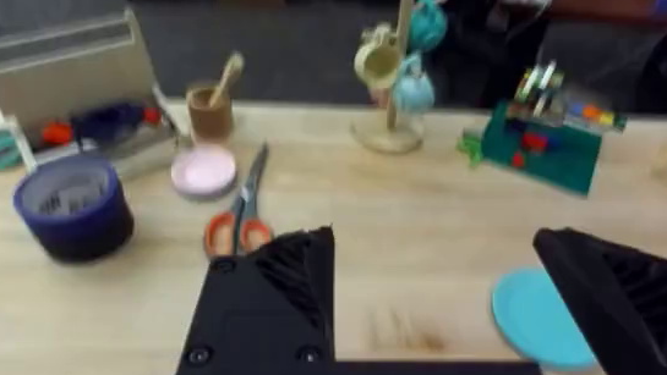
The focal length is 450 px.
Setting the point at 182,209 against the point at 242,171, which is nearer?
the point at 182,209

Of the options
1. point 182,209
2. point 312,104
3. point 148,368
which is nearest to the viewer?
point 148,368

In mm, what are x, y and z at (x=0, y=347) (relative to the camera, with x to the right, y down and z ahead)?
(-306, 147, 404)

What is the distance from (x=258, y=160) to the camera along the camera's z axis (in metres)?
0.595

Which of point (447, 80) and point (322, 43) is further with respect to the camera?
point (322, 43)

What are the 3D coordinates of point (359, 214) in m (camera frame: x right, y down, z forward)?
(0.032, 0.033, 0.546)

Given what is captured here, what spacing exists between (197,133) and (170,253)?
20.2 cm

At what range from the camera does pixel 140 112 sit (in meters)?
0.585

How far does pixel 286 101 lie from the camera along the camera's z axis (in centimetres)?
225.4

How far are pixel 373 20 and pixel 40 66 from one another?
2717mm

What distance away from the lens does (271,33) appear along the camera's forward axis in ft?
9.110

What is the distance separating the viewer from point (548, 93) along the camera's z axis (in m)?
0.595

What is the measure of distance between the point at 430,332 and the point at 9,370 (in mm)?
388

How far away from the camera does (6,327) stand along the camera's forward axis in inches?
16.45

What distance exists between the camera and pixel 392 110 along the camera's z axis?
2.082 ft

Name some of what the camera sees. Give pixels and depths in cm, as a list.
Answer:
- teal plate [531, 320]: 45.2 cm
- mug tree [393, 80]: 56.7 cm

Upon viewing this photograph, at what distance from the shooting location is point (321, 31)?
284.1cm

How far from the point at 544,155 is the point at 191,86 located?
79.75 inches
